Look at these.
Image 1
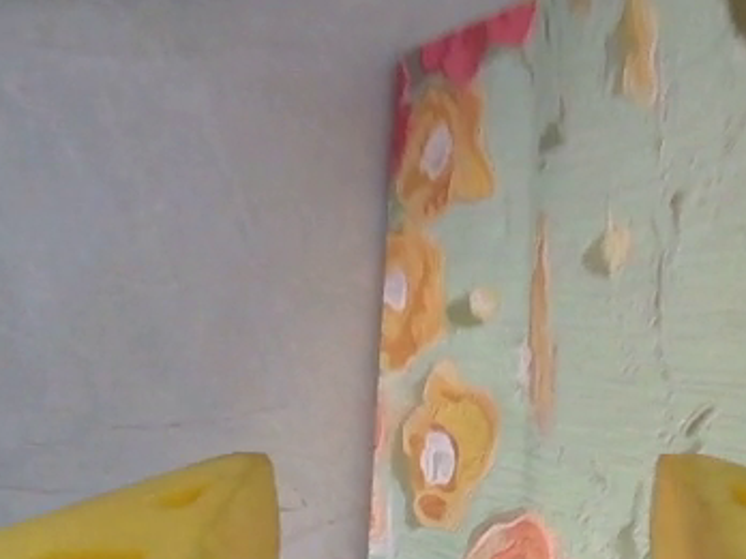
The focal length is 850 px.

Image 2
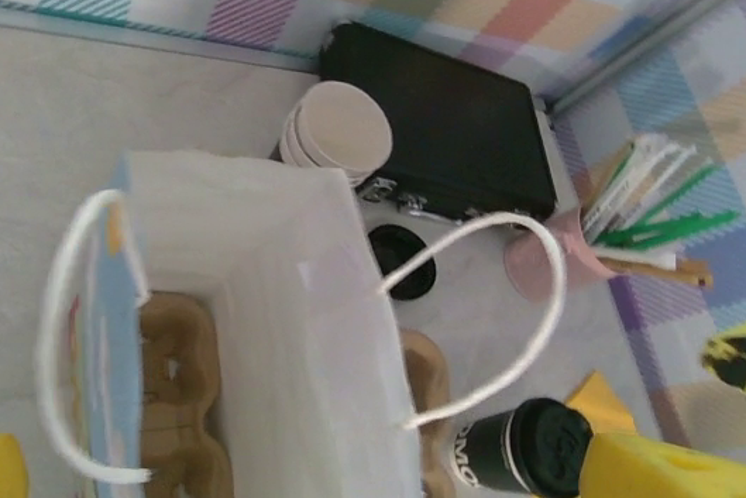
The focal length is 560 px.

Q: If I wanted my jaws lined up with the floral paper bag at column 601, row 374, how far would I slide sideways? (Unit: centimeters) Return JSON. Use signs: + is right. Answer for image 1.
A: {"right_cm": 2.7}
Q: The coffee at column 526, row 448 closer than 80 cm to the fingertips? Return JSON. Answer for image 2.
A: {"answer": true}
